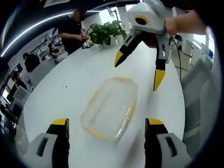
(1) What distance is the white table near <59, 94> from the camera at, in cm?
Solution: about 35.2cm
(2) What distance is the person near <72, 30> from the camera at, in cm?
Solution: about 86.4cm
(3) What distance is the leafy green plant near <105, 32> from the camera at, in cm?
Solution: about 54.1cm
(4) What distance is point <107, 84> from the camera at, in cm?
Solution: about 32.7cm
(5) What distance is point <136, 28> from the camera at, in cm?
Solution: about 13.7cm
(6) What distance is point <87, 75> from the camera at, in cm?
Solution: about 40.9cm
